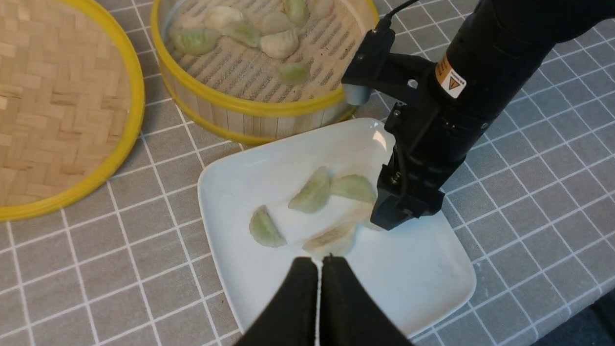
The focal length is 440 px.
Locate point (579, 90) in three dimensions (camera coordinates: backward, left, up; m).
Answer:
(-0.606, -0.372, 0.113)

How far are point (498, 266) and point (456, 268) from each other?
2.32 inches

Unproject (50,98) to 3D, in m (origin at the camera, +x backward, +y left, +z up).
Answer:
(-0.474, 0.273, 0.079)

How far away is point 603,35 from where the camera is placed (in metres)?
0.666

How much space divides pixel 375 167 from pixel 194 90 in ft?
0.699

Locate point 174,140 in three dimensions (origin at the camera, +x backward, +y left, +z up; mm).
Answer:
(-493, 148, 36)

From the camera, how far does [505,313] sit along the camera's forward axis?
0.444m

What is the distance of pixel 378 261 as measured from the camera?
17.65 inches

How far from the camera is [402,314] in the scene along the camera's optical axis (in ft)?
1.395

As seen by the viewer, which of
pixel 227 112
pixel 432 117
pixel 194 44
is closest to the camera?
pixel 432 117

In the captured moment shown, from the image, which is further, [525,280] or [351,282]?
[525,280]

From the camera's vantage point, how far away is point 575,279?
47.1 cm

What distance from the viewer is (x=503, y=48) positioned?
0.277m

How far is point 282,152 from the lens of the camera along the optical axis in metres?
0.486

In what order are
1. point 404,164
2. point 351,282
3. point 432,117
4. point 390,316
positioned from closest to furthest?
point 351,282, point 432,117, point 404,164, point 390,316

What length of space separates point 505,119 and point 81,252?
511 millimetres

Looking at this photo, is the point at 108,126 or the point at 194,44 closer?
the point at 108,126

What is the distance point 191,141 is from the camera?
0.495 meters

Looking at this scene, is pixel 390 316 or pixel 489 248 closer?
pixel 390 316

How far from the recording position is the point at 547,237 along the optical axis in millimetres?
491

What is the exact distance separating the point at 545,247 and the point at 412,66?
0.944 ft

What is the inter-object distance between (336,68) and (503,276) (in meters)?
0.300

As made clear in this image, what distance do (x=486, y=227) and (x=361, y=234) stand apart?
0.145 m
